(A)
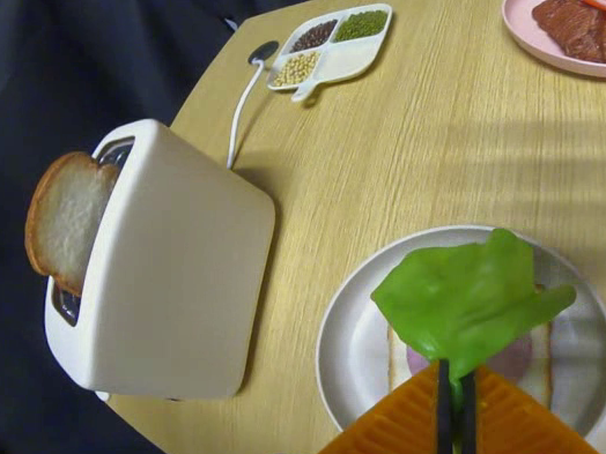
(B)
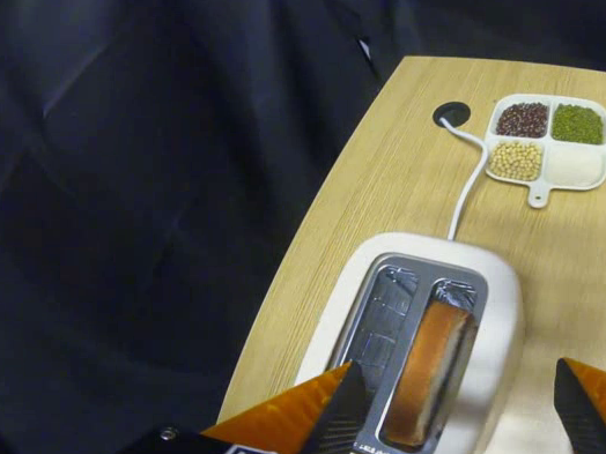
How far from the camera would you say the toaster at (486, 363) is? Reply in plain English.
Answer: The toaster at (486, 363) has a depth from the camera of 18.4 cm.
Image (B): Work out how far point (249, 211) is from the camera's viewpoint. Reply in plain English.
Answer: The z-distance from the camera to point (249, 211) is 93.8 cm.
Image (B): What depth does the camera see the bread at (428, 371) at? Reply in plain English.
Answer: Along the camera's viewing axis, the bread at (428, 371) is 16.5 cm out.
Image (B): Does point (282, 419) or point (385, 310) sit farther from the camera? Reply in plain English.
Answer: Depth comparison of point (282, 419) and point (385, 310): the farther is point (385, 310).
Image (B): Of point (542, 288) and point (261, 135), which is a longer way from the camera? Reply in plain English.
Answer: Depth comparison of point (542, 288) and point (261, 135): the farther is point (261, 135).
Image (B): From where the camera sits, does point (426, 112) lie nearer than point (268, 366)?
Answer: No.
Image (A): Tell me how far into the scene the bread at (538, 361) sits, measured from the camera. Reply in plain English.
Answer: Relative to the camera, the bread at (538, 361) sits at a depth of 19.4 cm.
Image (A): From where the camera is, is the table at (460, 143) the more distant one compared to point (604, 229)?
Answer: Yes.
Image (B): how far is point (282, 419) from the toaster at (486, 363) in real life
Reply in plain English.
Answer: Point (282, 419) lies at a distance from the toaster at (486, 363) of about 13.4 cm.
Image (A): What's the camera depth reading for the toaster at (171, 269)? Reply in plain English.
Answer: The z-distance from the camera to the toaster at (171, 269) is 26.5 cm.
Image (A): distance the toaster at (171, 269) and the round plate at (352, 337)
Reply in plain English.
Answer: The distance of the toaster at (171, 269) from the round plate at (352, 337) is about 14.6 cm.
